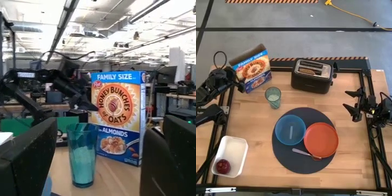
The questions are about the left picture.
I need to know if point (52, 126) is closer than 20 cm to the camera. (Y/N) Y
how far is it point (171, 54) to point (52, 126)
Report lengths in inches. Around 208.9 in, point to point.
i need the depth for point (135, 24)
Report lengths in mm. 5314 mm, roughly.
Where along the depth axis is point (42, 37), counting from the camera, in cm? 531.4 cm from the camera.
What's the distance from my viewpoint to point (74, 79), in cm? 68.4 cm, roughly.
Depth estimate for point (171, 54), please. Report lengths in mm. That's 4852 mm.
